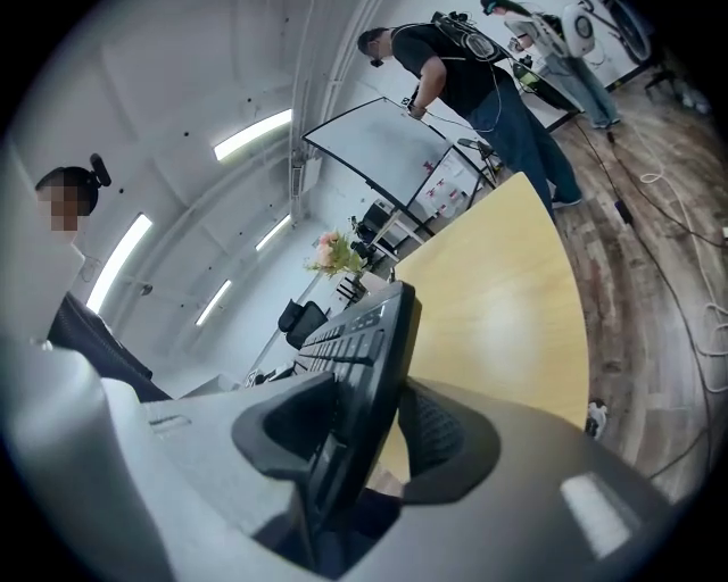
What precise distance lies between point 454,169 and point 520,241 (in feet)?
10.334

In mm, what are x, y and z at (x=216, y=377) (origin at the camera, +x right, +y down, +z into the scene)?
(-4136, 2448, 3617)

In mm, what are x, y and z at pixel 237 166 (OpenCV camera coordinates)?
(-2358, -2306, 2331)

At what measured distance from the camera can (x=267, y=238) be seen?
4059 millimetres

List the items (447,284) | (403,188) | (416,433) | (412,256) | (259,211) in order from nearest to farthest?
1. (416,433)
2. (447,284)
3. (412,256)
4. (403,188)
5. (259,211)

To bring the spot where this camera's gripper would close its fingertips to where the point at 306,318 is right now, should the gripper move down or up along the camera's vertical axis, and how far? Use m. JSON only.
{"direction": "down", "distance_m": 0.200}

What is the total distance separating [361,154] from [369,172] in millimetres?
184

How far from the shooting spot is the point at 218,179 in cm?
216.3

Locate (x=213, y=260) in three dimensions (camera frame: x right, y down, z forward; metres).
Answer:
(-3.619, -0.716, 3.305)

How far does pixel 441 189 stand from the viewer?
2.730 meters

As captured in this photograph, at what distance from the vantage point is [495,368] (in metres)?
0.153

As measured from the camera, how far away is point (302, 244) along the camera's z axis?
5.059 metres

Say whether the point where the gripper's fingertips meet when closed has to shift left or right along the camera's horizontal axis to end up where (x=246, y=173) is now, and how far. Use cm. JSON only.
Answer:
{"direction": "left", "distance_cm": 228.9}

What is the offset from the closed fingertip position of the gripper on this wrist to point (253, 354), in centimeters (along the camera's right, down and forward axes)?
(-308.1, 170.9, 402.0)

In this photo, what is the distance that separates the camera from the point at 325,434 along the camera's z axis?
83 millimetres

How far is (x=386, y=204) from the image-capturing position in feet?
12.767

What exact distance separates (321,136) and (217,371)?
5739 millimetres

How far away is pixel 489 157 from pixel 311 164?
143.18 inches

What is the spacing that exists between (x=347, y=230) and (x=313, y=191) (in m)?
1.633

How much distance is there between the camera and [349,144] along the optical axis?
104.6cm

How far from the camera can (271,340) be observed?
4311 mm

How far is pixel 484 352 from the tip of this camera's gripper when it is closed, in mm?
170

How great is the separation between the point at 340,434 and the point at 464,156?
7.886 ft

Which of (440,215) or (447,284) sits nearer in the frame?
(447,284)

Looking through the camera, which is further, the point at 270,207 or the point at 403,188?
the point at 270,207

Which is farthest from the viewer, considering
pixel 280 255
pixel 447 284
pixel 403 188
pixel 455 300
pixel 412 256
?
pixel 280 255

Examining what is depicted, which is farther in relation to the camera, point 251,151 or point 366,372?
point 251,151
